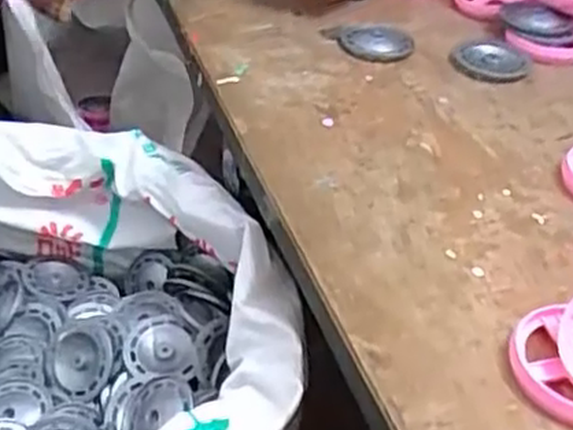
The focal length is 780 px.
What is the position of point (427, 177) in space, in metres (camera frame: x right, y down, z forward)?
(0.086, -0.024, 0.490)

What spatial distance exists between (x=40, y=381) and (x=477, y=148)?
344mm

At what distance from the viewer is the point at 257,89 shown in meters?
0.553

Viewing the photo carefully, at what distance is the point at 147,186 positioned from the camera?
605 millimetres

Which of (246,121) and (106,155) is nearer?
(246,121)

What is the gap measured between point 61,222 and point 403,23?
0.337 metres

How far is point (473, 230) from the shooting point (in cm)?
46.2

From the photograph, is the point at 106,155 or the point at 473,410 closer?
the point at 473,410

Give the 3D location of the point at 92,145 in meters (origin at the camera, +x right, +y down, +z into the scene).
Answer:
(-0.165, -0.059, 0.651)

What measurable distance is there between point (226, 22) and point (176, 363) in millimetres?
279

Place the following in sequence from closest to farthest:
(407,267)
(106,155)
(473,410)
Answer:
(473,410) < (407,267) < (106,155)

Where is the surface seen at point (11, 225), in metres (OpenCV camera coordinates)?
(-0.238, 0.009, 0.663)

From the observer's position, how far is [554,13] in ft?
2.100

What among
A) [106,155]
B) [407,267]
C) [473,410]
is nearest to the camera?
[473,410]

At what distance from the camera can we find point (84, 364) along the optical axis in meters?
0.553

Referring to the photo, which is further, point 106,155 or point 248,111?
point 106,155

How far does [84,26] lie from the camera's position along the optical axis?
965 mm

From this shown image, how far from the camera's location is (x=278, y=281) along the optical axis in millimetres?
515

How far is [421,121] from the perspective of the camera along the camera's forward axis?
21.36 inches

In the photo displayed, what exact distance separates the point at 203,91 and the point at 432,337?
35.8cm

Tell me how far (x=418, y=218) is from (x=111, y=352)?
237mm

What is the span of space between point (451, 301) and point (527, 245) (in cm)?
7.1

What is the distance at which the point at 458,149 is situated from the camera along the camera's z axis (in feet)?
1.715
